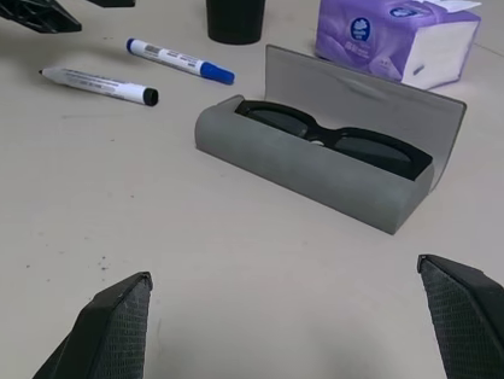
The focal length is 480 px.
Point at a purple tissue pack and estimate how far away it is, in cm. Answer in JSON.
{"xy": [380, 34], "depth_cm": 41.7}
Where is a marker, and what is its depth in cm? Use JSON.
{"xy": [139, 47], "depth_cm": 46.3}
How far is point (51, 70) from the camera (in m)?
0.410
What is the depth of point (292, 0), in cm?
65.9
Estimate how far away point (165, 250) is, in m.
0.254
